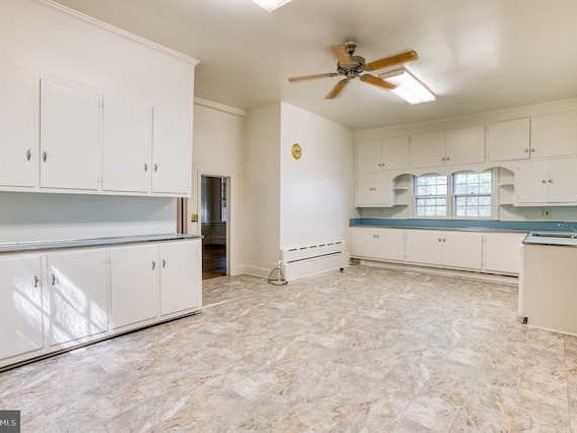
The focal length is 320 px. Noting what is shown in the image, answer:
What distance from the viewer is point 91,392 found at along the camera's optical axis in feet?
6.97

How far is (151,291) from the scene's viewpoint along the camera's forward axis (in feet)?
10.9

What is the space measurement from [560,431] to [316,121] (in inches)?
215

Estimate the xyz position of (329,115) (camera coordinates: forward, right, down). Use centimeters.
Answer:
(628, 79, -198)

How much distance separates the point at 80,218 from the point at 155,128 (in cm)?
124

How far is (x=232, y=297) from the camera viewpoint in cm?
452

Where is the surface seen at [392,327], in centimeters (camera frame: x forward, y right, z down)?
(347, 111, 119)

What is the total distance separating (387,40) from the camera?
3.48 meters

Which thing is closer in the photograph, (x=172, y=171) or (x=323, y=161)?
(x=172, y=171)

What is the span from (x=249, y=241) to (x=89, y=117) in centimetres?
349

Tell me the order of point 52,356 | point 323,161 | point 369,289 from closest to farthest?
point 52,356, point 369,289, point 323,161

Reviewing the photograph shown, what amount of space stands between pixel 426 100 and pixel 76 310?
5.32 meters

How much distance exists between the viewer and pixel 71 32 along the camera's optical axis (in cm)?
290

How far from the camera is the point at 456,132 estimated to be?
6.36 m

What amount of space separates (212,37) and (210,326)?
10.1 feet

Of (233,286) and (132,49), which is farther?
(233,286)

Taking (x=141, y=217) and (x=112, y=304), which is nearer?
(x=112, y=304)

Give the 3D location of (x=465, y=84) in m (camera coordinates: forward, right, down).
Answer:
(4.70, 2.54, -1.89)

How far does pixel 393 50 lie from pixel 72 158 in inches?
141

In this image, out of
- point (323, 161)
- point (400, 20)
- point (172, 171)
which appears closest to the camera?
point (400, 20)

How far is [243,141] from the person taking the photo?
19.9 ft

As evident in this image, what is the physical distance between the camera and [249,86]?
4.77 meters

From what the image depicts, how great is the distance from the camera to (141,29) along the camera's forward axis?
322 cm
